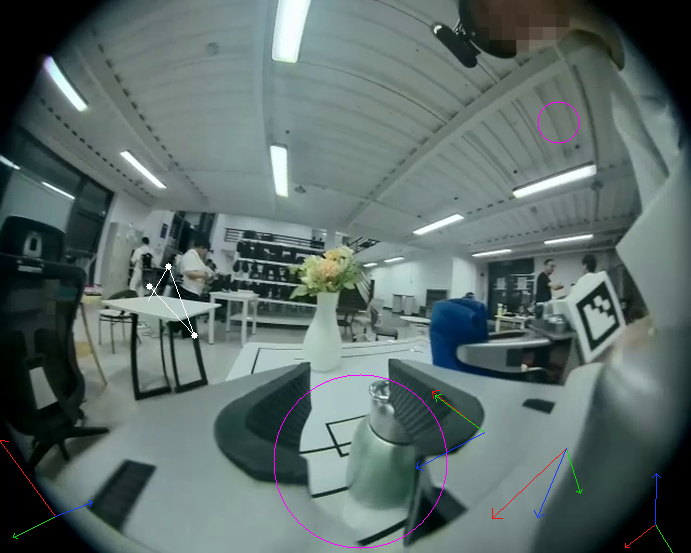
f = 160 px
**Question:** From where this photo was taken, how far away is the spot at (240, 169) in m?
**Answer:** 2.10 m

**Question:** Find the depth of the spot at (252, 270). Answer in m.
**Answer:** 3.06 m

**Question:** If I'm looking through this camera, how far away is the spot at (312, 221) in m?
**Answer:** 3.77 m

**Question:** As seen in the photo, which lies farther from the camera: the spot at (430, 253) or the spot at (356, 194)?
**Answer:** the spot at (430, 253)

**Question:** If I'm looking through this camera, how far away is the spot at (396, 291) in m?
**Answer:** 5.11 m

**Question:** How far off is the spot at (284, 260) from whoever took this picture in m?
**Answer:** 3.24 m

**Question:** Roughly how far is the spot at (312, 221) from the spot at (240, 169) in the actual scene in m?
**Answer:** 1.96 m

